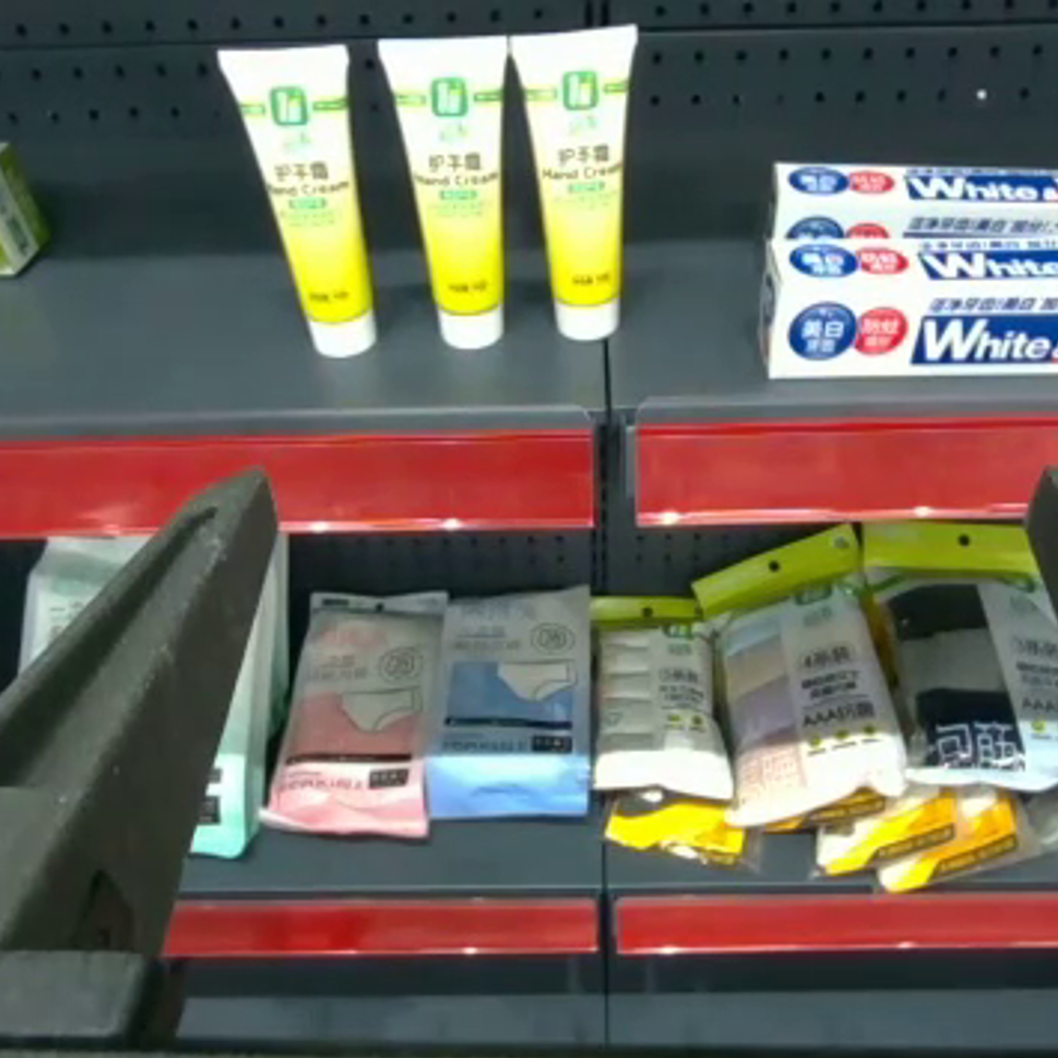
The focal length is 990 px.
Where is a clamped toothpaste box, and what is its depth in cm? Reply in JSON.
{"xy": [904, 308], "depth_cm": 37.2}
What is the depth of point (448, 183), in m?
0.37
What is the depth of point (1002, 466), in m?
0.38
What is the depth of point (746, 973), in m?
0.78
